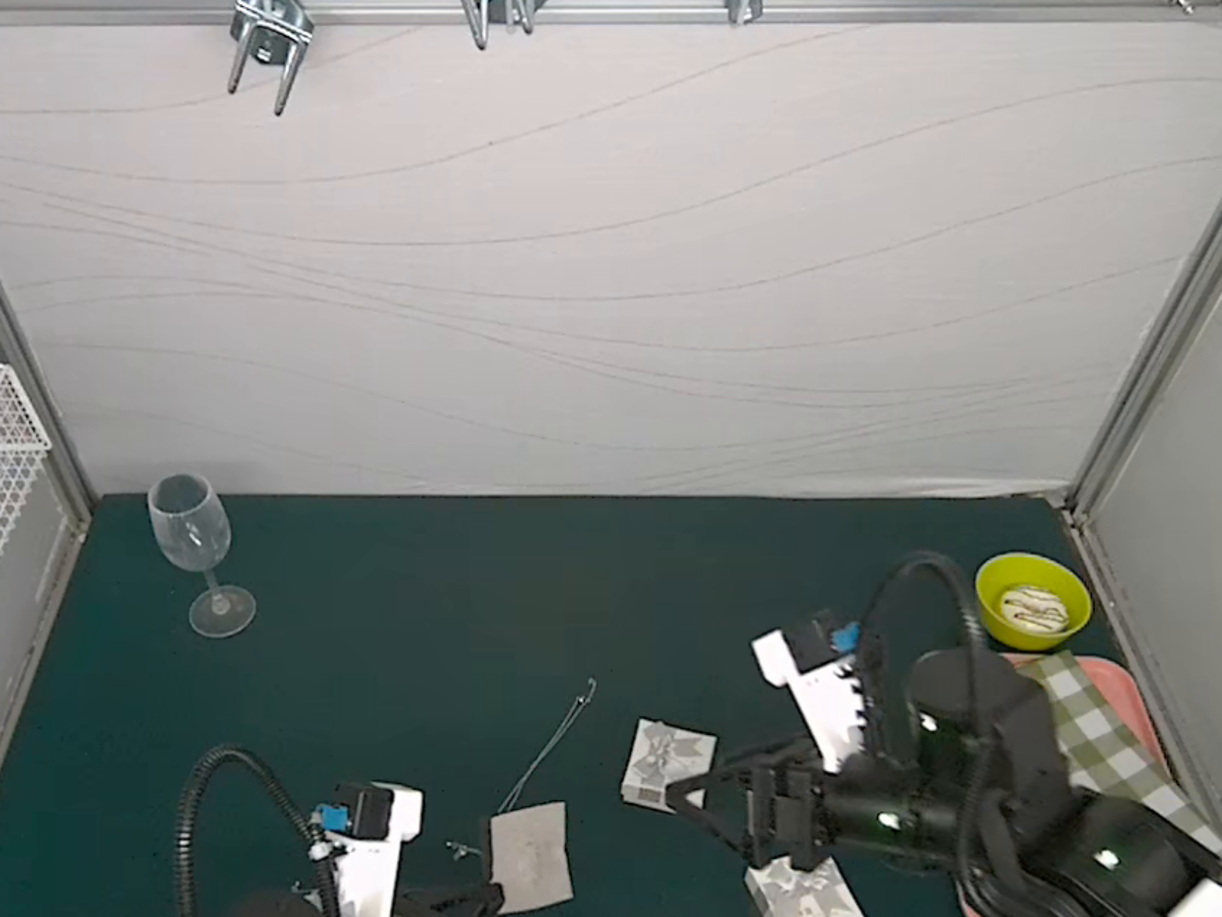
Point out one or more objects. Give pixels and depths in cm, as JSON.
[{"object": "silver chain necklace", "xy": [529, 774], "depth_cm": 101.2}, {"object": "green bowl", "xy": [1027, 602], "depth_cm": 110.7}, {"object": "clear wine glass", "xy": [188, 514], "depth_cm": 98.8}]
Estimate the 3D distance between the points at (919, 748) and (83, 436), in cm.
99.0
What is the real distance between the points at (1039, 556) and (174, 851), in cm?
95.9
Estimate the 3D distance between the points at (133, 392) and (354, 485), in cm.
26.2
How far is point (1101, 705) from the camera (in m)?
1.043
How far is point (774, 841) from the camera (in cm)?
62.8
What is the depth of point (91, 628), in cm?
113.5
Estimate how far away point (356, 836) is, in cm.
62.5
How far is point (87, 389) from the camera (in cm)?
114.3
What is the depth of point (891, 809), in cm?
60.6
